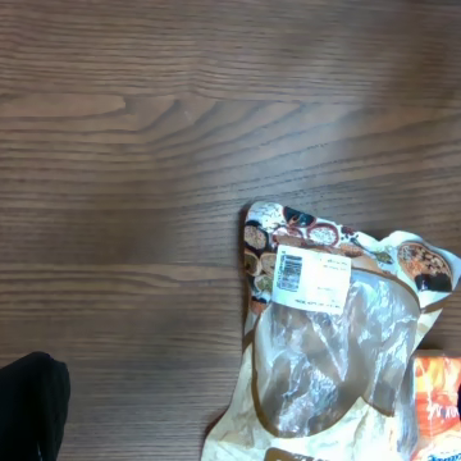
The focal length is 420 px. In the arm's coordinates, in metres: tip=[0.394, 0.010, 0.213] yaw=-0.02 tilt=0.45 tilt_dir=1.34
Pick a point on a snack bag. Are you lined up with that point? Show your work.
Snack bag: pixel (345, 287)
Spot straight below the gripper: (229, 272)
Error right in the image ≈ 0.074 m
Error up in the image ≈ -0.005 m
Image right, in the arm's axes = (cos(yaw), sin(yaw)) = (cos(-0.02), sin(-0.02)) = (1.000, -0.020)
Image up, in the arm's axes = (-sin(yaw), cos(yaw)) = (0.020, 1.000)
Move = error right · image right + error up · image up = 0.074 · (1.000, -0.020) + (-0.005) · (0.020, 1.000) = (0.074, -0.006) m
New position = tip + move = (0.394, 0.010) + (0.074, -0.006) = (0.468, 0.004) m
Distance to move = √(0.074² + (-0.006)²) = 0.074 m
Lined up (within 0.02 m)? 0.074 ≥ 0.02, so no
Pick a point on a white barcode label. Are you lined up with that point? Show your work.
White barcode label: pixel (311, 277)
Spot straight below the gripper: (229, 272)
Error right in the image ≈ 0.053 m
Error up in the image ≈ 0.002 m
Image right, in the arm's axes = (cos(yaw), sin(yaw)) = (cos(-0.02), sin(-0.02)) = (1.000, -0.020)
Image up, in the arm's axes = (-sin(yaw), cos(yaw)) = (0.020, 1.000)
Move = error right · image right + error up · image up = 0.053 · (1.000, -0.020) + 0.002 · (0.020, 1.000) = (0.053, 0.001) m
New position = tip + move = (0.394, 0.010) + (0.053, 0.001) = (0.447, 0.011) m
Distance to move = √(0.053² + 0.001²) = 0.053 m
Lined up (within 0.02 m)? 0.053 ≥ 0.02, so no
